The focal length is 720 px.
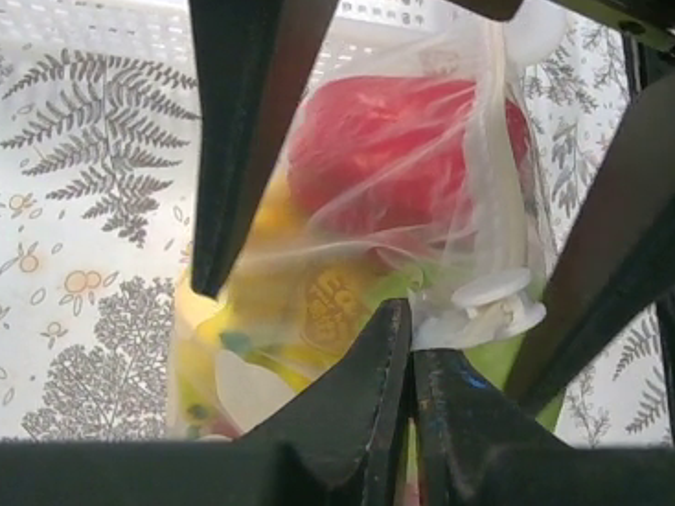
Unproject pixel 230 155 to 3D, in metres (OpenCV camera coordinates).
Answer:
(-0.017, -0.016, 0.122)

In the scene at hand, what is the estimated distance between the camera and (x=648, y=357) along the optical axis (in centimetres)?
40.8

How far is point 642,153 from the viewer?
0.13 m

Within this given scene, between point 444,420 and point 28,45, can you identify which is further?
point 28,45

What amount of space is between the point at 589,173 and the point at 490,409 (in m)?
0.39

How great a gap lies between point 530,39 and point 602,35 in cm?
18.5

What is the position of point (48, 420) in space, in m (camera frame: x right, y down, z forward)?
(-0.131, 0.076, 0.346)

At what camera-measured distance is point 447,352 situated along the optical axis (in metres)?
0.11

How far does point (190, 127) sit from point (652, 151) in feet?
1.06

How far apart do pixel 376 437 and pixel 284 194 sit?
152 millimetres

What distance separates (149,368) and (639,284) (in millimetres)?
287

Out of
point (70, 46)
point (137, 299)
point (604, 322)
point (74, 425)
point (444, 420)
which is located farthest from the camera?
point (70, 46)

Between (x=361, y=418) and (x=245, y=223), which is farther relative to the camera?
(x=245, y=223)

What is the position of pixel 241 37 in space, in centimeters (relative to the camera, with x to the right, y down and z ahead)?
(-1.4, -3.2, 10.8)

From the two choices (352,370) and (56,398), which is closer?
(352,370)

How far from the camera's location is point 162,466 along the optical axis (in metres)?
0.03

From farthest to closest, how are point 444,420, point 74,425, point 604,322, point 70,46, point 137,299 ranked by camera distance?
point 70,46, point 137,299, point 74,425, point 604,322, point 444,420

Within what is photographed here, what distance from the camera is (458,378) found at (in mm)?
100

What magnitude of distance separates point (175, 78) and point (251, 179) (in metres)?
0.31

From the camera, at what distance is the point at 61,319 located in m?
0.36

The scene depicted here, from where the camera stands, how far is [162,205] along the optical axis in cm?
39.2

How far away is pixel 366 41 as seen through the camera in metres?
0.35

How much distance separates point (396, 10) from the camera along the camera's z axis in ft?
1.52
